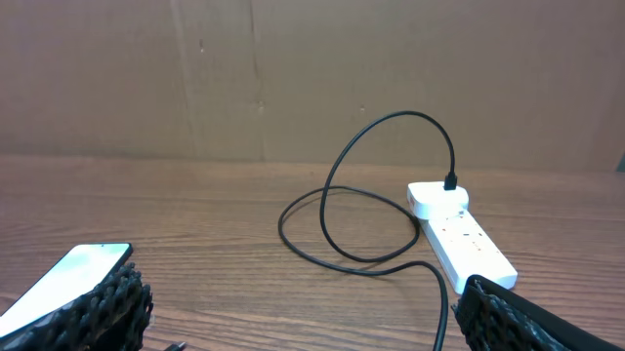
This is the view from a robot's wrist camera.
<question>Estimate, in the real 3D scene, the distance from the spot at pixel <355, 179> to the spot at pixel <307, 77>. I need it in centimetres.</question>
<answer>My estimate is 20.4 cm.</answer>
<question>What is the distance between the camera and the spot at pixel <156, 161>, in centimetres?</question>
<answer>That's 66.4 cm.</answer>
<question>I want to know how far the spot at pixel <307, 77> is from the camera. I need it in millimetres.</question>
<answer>It's about 570 mm away.</answer>
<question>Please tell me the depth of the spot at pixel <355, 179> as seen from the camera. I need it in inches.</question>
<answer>22.4 in from the camera.</answer>
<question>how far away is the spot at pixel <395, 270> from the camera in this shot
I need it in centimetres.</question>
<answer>It's roughly 35.7 cm from the lens.</answer>
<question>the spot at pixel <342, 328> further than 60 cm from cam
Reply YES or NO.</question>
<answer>NO</answer>
